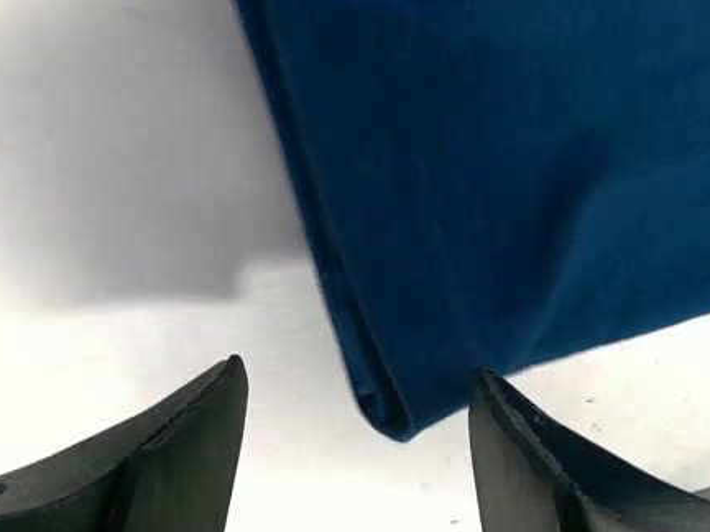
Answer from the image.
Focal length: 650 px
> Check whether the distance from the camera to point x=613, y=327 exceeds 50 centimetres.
no
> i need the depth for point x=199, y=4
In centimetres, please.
12.7 centimetres
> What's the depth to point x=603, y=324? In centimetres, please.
19.7 centimetres
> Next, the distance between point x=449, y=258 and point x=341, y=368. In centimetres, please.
5.0 centimetres
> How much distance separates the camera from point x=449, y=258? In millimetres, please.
169 millimetres
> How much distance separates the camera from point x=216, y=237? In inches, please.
6.2 inches
